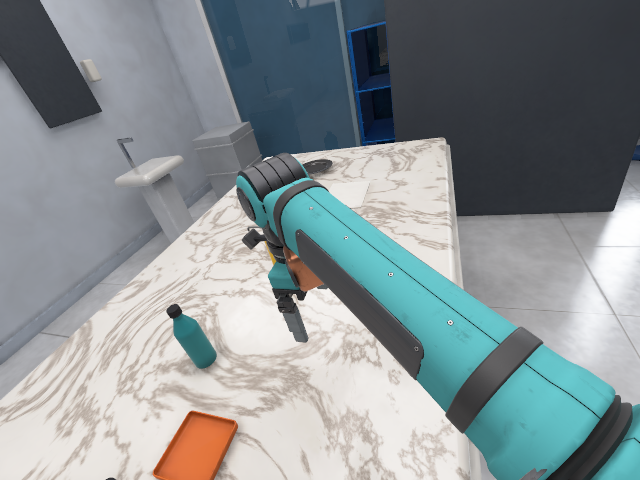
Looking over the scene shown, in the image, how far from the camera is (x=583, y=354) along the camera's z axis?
151.5 cm

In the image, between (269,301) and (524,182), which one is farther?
(524,182)

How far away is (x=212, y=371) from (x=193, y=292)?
37.7 centimetres

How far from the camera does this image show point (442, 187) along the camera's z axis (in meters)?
1.35

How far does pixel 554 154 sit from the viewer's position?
219.7cm

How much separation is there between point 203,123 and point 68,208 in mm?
2192

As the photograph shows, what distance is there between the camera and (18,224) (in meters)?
2.50

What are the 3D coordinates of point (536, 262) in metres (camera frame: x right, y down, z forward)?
(1.430, 0.149, 2.066)

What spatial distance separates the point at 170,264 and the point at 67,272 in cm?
225.4

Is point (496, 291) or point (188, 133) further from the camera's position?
point (188, 133)

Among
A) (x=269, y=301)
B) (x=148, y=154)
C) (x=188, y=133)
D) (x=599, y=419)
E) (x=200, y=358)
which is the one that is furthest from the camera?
(x=188, y=133)

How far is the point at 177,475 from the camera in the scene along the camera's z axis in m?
0.62

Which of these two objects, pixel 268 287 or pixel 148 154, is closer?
pixel 268 287

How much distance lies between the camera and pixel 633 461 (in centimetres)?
14.6

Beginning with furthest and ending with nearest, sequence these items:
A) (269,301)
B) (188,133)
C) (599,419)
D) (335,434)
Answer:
(188,133), (269,301), (335,434), (599,419)

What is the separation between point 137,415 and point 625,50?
2.85 meters

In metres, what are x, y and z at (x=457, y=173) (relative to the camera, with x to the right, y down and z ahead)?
(1.083, -0.524, 2.464)

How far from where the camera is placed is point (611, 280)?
5.997 feet

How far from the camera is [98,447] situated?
0.71 m

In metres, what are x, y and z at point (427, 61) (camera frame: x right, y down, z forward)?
(0.718, -1.193, 2.091)

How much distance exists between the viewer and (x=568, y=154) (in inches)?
85.53

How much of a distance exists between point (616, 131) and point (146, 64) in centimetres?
442.6

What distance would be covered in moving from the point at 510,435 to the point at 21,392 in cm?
124.0
